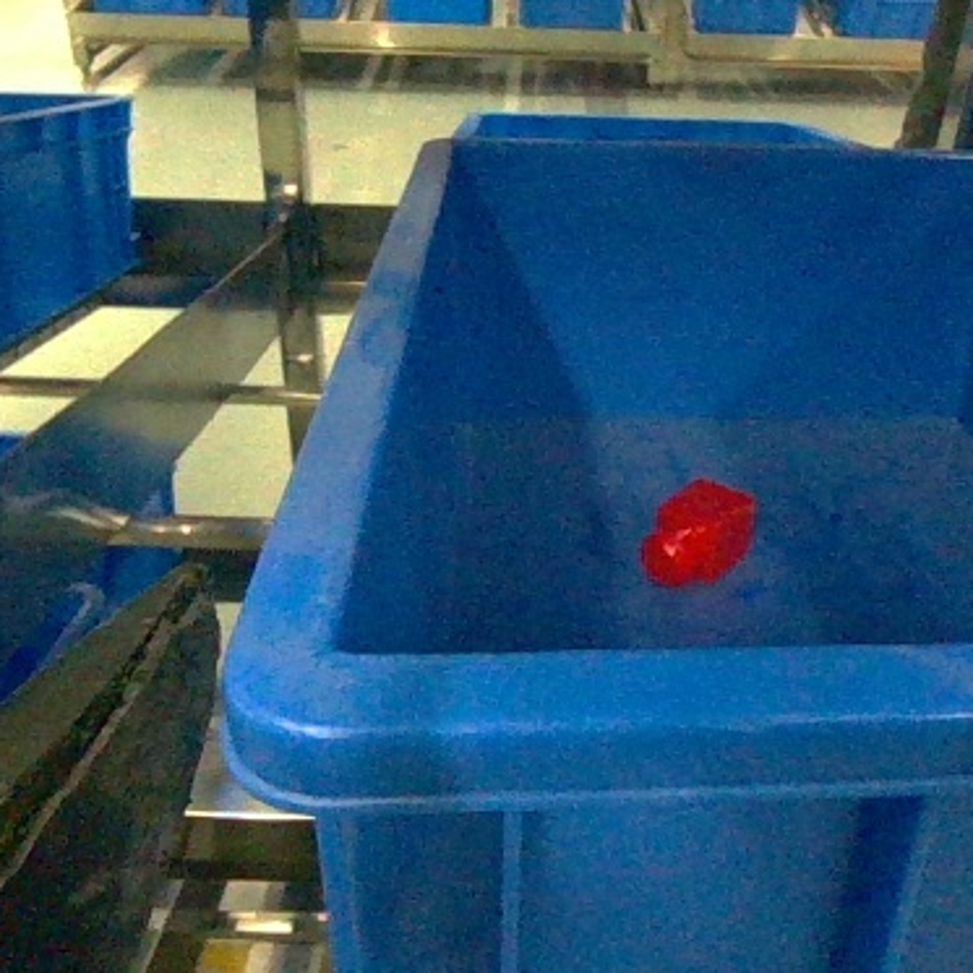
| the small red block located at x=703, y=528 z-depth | 19.2 inches |
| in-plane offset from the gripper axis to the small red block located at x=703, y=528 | 2.3 inches right, 9.4 inches down |
